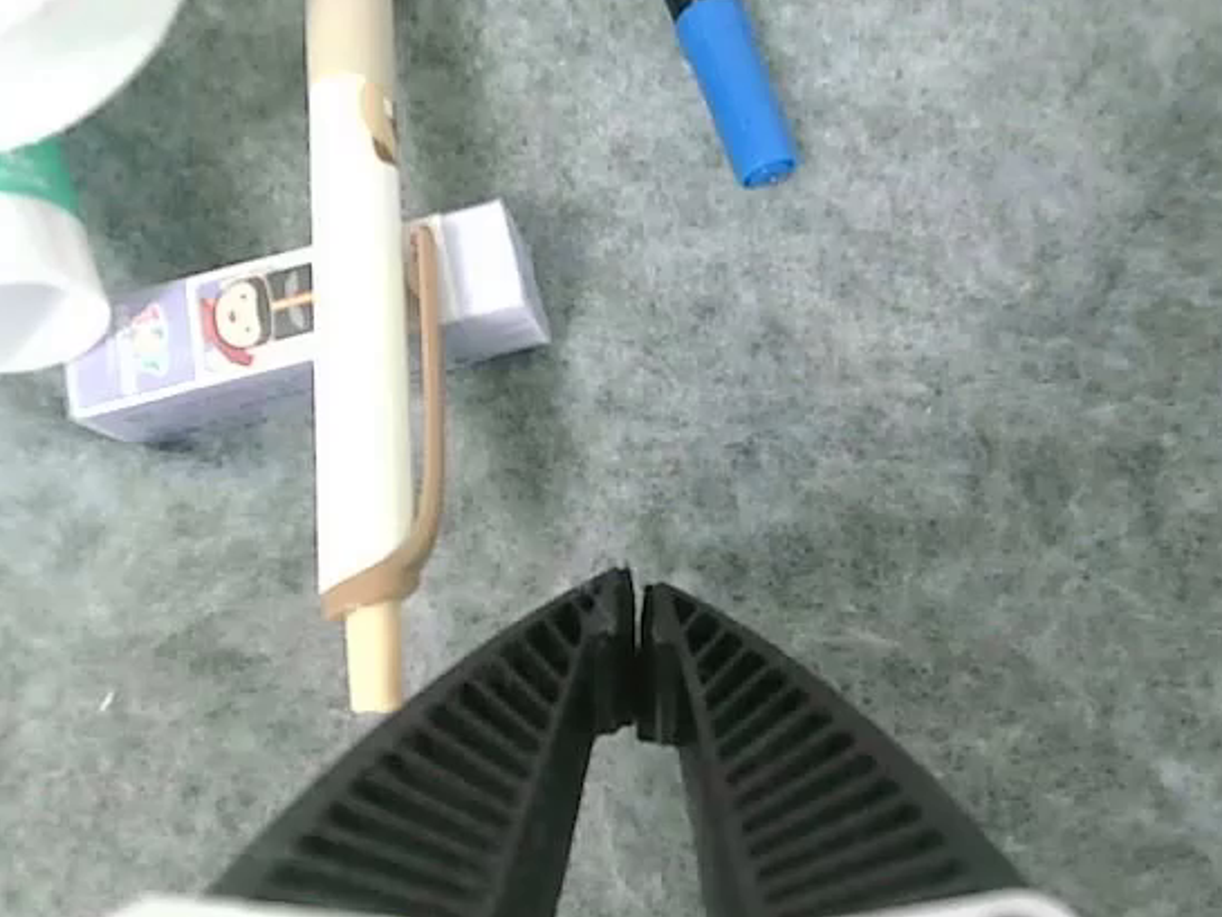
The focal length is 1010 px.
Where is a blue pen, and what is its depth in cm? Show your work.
Pixel: (723, 61)
Endpoints: (683, 50), (752, 24)
Span in the image = √((752 - 683)² + (50 - 24)²) = 74 px
Physical span ≈ 1.0 cm
Depth = focal length · physical span / span in the image = 1010 · 1.0 / 74 = 13.6 cm
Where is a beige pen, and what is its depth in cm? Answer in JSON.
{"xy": [355, 241], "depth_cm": 12.7}
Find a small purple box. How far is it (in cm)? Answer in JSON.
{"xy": [480, 285], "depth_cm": 13.2}
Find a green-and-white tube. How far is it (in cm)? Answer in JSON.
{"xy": [28, 241], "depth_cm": 12.5}
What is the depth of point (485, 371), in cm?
14.8
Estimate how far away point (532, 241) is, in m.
0.150
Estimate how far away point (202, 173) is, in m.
0.155
